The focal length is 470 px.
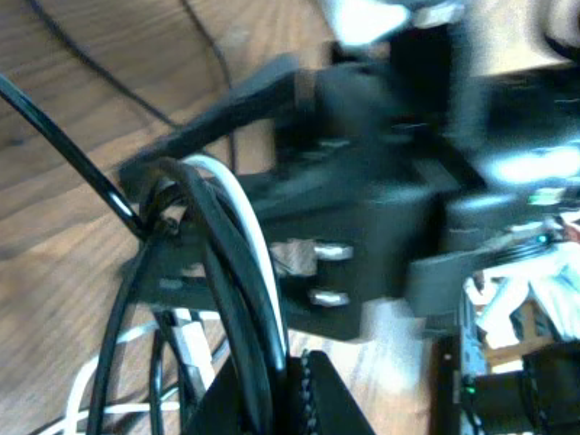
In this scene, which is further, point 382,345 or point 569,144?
point 382,345

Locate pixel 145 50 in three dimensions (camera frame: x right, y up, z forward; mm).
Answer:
(-105, 122, 337)

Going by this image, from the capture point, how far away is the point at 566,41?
0.149 metres

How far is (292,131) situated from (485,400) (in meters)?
0.440

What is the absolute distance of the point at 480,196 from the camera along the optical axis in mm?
131

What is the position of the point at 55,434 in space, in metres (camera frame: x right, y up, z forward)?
(-0.100, -0.093, 0.199)

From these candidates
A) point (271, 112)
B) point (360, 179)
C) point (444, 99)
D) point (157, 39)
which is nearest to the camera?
point (360, 179)

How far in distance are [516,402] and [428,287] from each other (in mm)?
421

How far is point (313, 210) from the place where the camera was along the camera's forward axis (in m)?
0.119

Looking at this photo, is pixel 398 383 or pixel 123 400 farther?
pixel 398 383

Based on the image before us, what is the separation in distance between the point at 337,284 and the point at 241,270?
59mm

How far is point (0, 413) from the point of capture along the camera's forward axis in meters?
0.185

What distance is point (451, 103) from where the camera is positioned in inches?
5.53

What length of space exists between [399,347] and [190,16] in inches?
14.96

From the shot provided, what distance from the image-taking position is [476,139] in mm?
140

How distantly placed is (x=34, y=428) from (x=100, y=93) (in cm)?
19.0

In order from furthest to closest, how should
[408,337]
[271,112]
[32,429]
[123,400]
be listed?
[408,337] > [123,400] > [32,429] > [271,112]

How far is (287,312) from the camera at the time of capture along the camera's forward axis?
15.0 cm

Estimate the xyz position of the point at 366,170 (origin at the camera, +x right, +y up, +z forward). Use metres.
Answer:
(0.020, 0.012, 0.123)

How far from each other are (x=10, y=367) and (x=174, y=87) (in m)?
0.225

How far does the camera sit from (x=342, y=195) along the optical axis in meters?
0.118

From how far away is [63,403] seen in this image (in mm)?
206

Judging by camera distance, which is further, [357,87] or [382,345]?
[382,345]
